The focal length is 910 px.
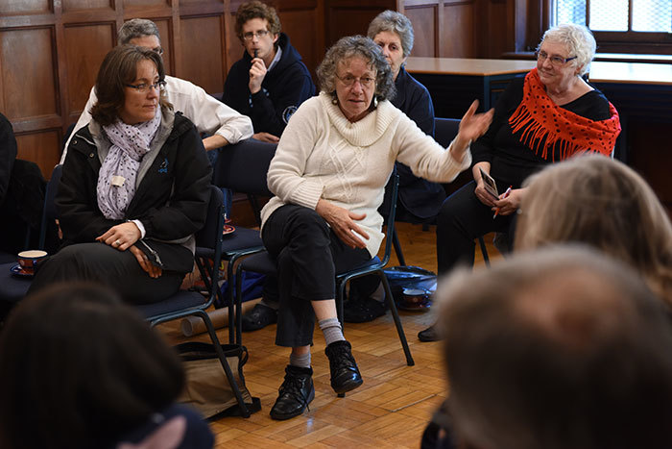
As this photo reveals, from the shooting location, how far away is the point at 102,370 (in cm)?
90

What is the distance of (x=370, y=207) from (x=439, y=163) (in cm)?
33

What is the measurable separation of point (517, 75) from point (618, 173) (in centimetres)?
394

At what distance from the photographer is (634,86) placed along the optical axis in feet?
14.9

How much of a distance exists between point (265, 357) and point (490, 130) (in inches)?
53.0

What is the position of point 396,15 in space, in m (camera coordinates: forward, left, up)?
(4.47, -0.30, 1.02)

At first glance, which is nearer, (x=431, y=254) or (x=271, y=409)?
(x=271, y=409)

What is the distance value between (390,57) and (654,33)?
3171mm

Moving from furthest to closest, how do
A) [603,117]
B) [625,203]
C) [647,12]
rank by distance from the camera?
1. [647,12]
2. [603,117]
3. [625,203]

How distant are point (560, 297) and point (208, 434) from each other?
0.52m

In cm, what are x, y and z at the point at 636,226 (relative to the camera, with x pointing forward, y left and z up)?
(130, -43, 0)

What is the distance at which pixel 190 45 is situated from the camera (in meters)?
5.46

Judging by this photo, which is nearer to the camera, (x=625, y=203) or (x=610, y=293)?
(x=610, y=293)

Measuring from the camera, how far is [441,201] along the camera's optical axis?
413cm

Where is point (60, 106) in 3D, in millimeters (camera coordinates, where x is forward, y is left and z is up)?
(4883, 1482, 634)

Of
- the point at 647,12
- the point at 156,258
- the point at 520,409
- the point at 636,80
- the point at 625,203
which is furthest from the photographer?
the point at 647,12

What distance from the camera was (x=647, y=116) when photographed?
15.2ft

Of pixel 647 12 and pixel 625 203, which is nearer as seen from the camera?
pixel 625 203

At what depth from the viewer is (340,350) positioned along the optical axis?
3.20 m

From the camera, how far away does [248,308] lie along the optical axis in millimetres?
4059

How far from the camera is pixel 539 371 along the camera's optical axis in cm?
73

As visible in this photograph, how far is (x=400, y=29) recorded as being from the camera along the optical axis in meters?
4.43

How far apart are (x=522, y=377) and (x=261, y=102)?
12.7ft
